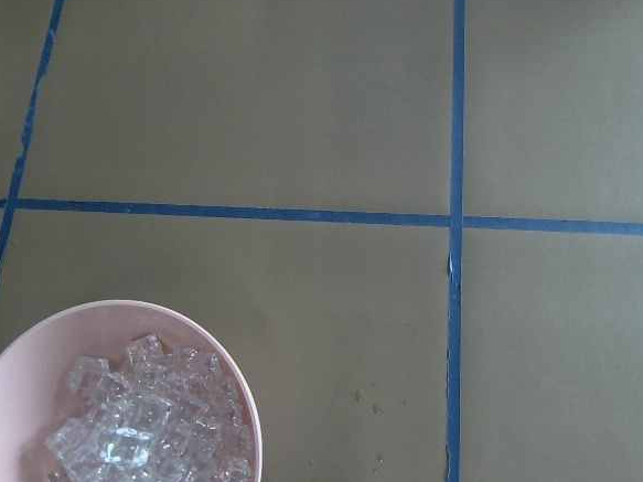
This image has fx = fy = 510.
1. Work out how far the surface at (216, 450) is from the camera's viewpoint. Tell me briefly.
14.4 in from the camera.
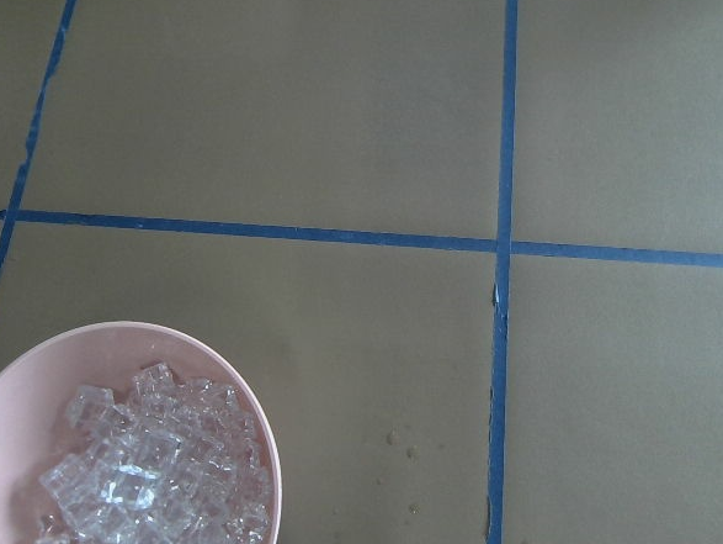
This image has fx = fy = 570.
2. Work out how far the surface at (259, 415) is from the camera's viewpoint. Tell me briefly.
13.1 in from the camera.
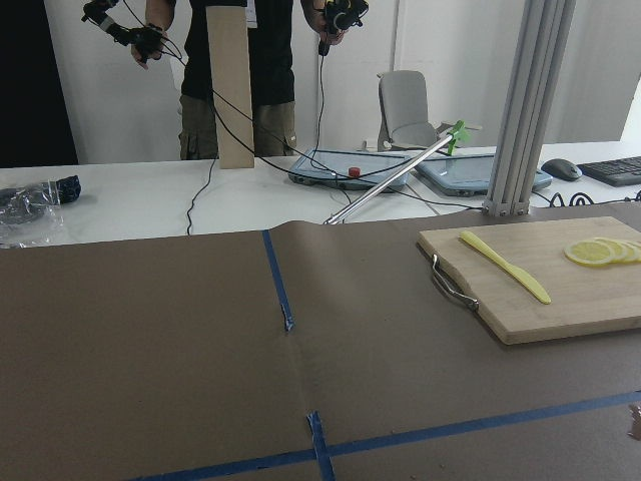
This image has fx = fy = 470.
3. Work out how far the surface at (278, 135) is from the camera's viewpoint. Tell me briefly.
63.9 in from the camera.
